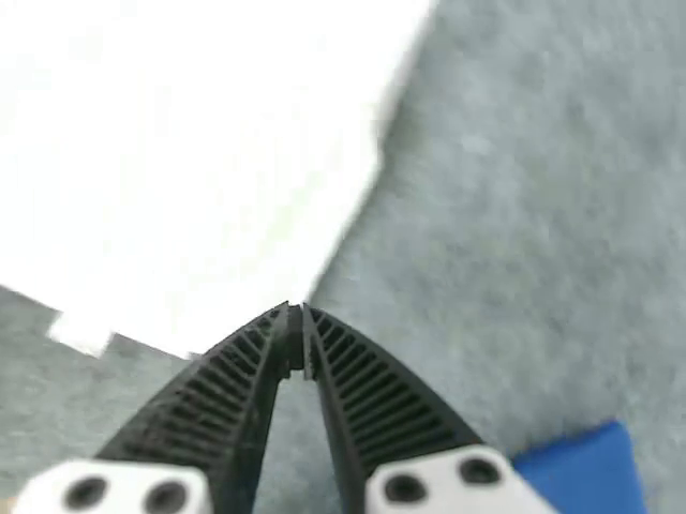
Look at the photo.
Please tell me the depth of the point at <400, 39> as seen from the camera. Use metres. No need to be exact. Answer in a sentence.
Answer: The depth of the point at <400, 39> is 0.16 m.
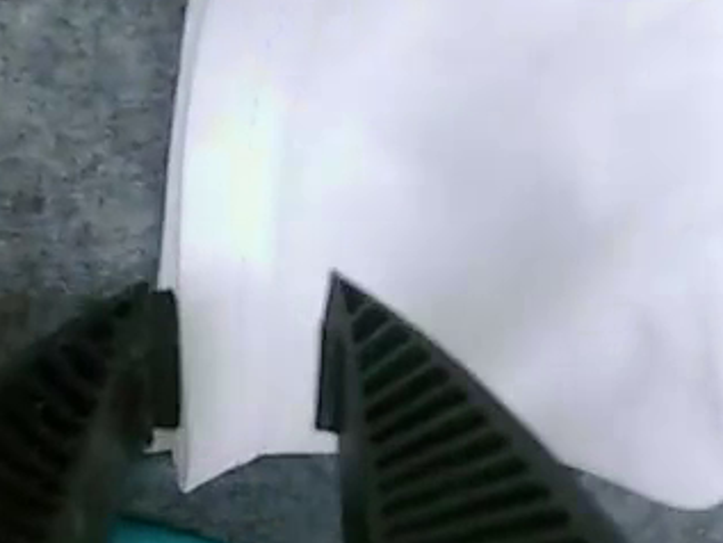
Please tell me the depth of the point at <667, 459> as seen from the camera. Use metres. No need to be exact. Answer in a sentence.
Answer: The depth of the point at <667, 459> is 0.18 m.
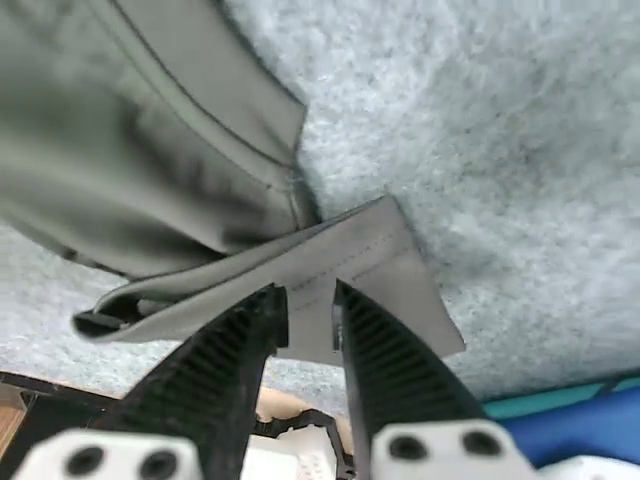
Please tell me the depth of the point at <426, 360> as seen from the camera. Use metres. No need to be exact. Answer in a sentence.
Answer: The depth of the point at <426, 360> is 0.10 m.
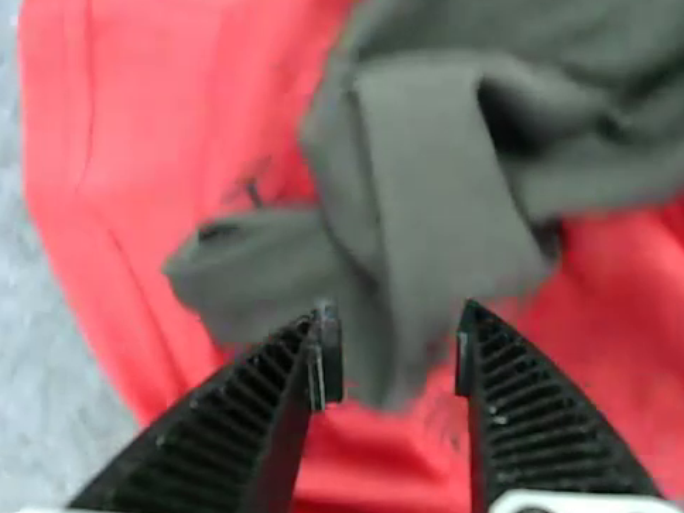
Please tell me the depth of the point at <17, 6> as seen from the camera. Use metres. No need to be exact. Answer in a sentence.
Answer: The depth of the point at <17, 6> is 0.17 m.
